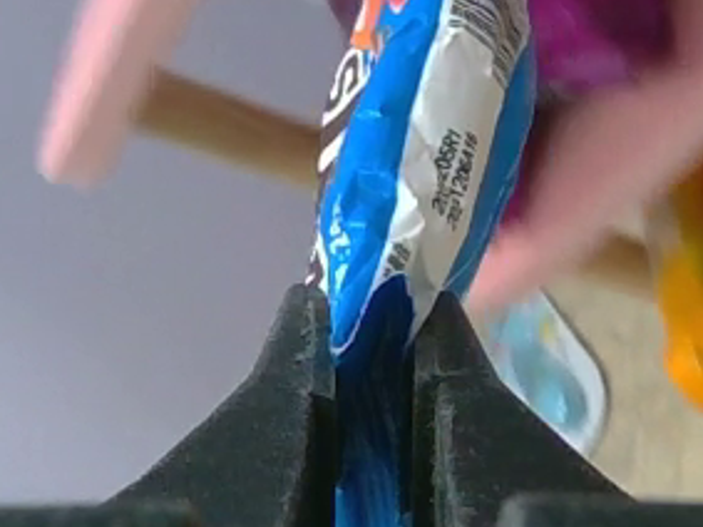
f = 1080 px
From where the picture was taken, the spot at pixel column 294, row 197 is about 882 millimeters away.
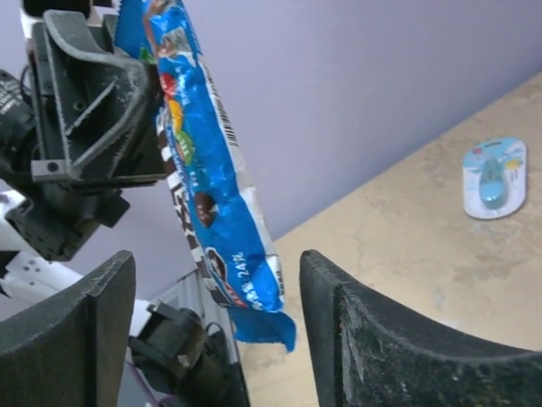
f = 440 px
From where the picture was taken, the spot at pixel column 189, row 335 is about 500 millimeters away.
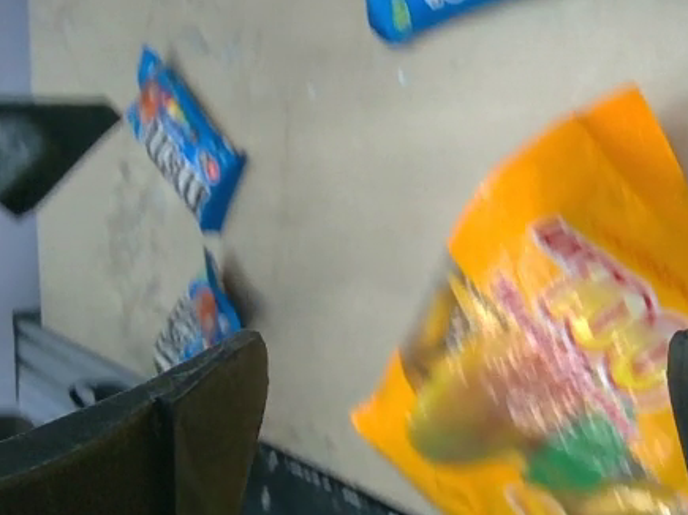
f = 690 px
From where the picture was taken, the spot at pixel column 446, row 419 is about 246 millimeters away.
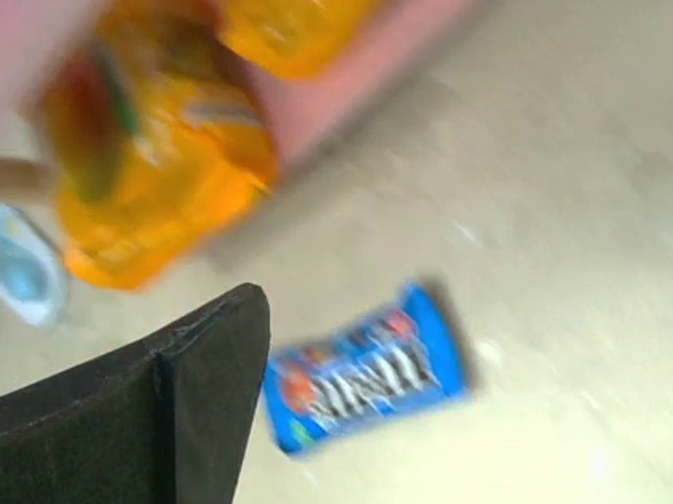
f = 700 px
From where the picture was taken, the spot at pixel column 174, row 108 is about 399 millimeters away.
